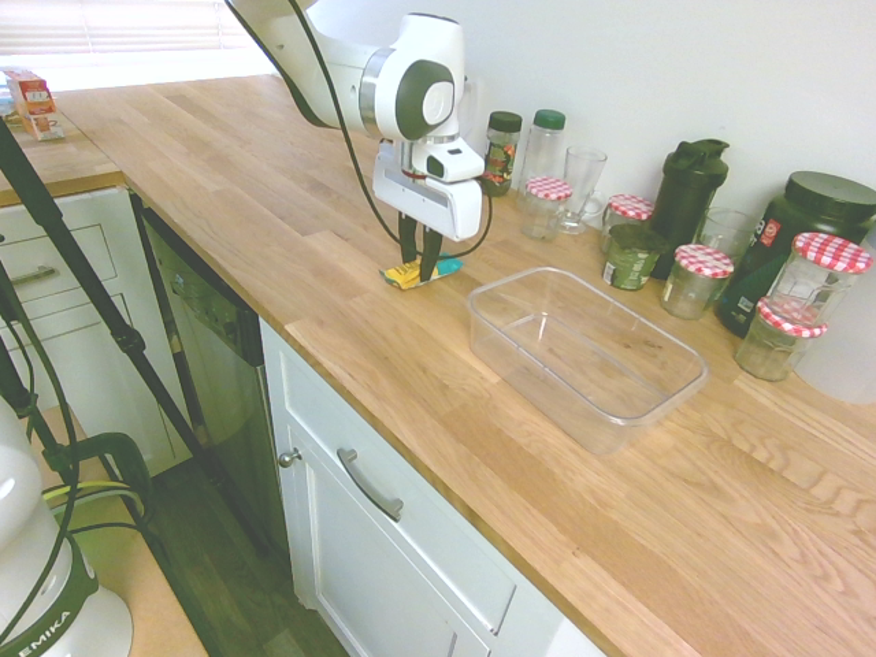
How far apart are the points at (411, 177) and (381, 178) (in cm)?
9.1
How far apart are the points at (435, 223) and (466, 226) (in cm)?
5.1
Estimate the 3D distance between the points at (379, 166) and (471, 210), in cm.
17.9
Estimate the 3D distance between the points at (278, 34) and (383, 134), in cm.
14.4
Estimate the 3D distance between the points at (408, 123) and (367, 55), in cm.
8.5
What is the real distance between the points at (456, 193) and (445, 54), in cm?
15.7
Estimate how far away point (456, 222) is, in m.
0.69
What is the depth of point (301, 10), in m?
0.42
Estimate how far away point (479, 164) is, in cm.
68.7
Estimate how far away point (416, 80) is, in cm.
56.6
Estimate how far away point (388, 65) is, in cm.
56.9
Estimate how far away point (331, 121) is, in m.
0.62
